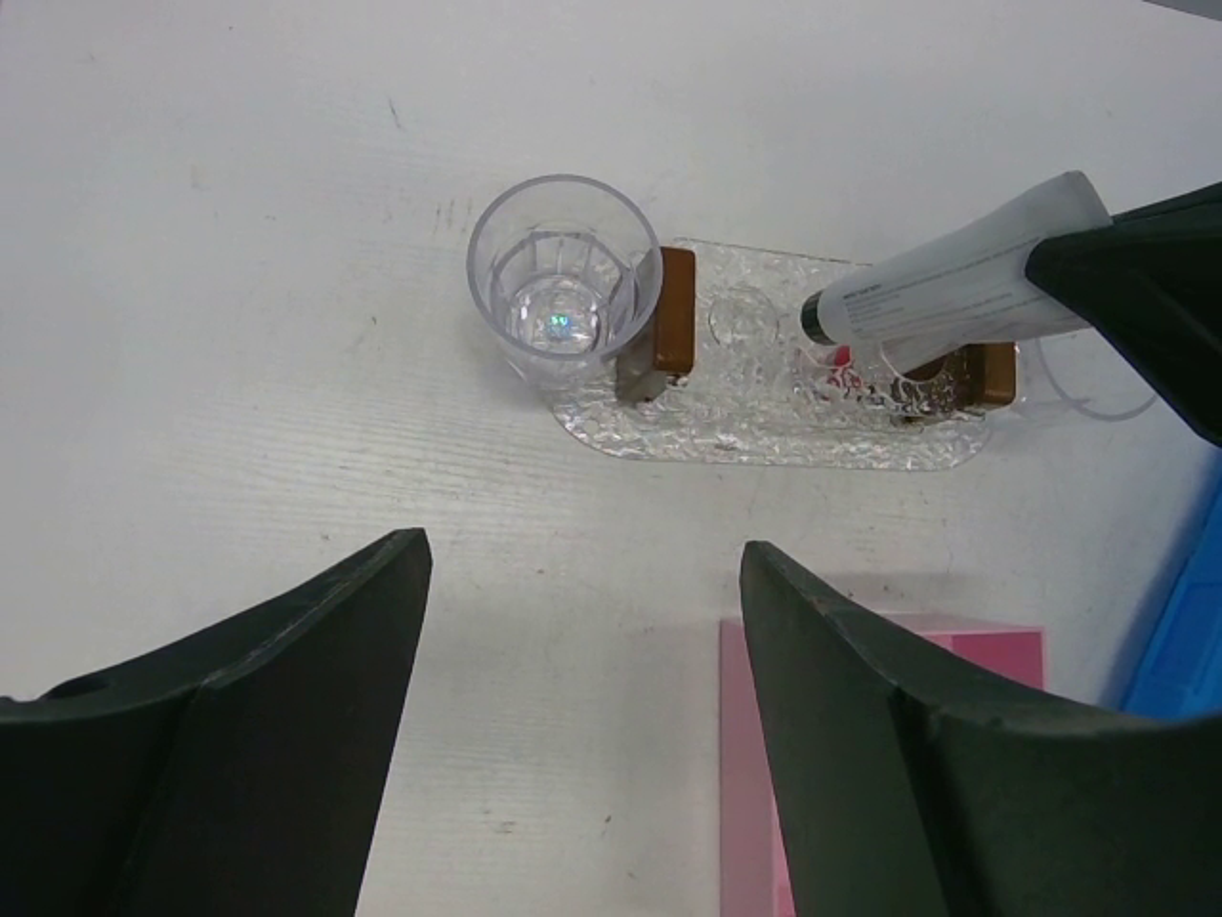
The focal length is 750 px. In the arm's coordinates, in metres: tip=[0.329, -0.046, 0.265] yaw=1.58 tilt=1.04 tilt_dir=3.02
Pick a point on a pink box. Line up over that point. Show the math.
Pink box: at (1007, 650)
Spot straight below the gripper: (493, 566)
Error right in the image ≈ 0.268 m
Error up in the image ≈ -0.040 m
Image right, in the arm's axes = (cos(yaw), sin(yaw)) = (cos(1.58), sin(1.58)) = (-0.009, 1.000)
Image up, in the arm's axes = (-sin(yaw), cos(yaw)) = (-1.000, -0.009)
Move = error right × image right + error up × image up = 0.268 × (-0.009, 1.000) + (-0.040) × (-1.000, -0.009) = (0.038, 0.268) m
New position = tip + move = (0.329, -0.046) + (0.038, 0.268) = (0.367, 0.222) m
Distance to move = √(0.038² + 0.268²) = 0.271 m
Lined up already (within 0.02 m)? 0.271 ≥ 0.02, so no
